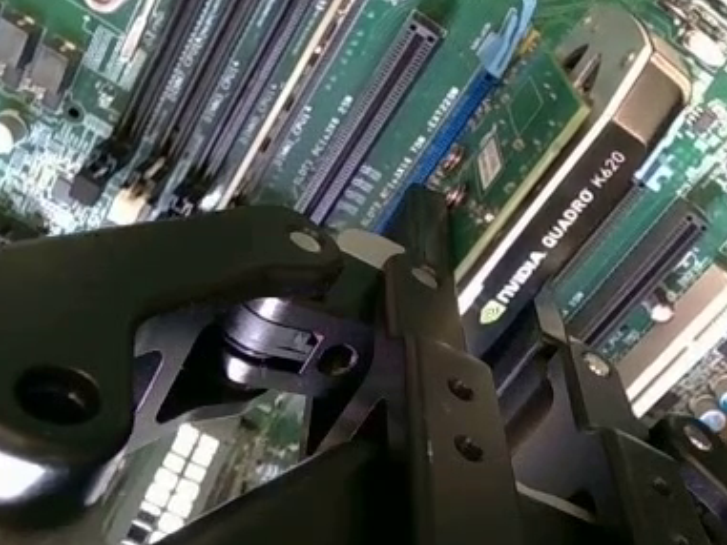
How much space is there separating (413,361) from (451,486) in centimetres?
2.1

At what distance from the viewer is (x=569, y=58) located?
13.4 centimetres

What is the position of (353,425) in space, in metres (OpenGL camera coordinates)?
(-0.001, -0.021, -0.102)

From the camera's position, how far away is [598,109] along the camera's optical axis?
11.1 cm

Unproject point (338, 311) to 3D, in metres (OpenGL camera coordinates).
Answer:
(-0.003, -0.006, -0.111)

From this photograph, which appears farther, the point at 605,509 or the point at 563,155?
the point at 563,155

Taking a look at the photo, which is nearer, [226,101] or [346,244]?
[346,244]

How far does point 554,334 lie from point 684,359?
82 mm

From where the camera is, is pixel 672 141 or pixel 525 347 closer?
pixel 525 347

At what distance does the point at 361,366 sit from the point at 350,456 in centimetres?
2.9

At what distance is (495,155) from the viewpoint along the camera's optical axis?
5.37 inches

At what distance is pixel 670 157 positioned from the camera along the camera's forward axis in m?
0.18

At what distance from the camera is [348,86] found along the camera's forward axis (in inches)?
7.24

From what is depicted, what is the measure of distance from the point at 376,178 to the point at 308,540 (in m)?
0.13

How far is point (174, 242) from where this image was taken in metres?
0.10

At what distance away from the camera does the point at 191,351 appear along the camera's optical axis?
10.5 cm

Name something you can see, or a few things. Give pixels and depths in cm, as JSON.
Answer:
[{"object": "gpu", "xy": [560, 197], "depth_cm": 11.6}]

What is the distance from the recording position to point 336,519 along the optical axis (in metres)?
0.07
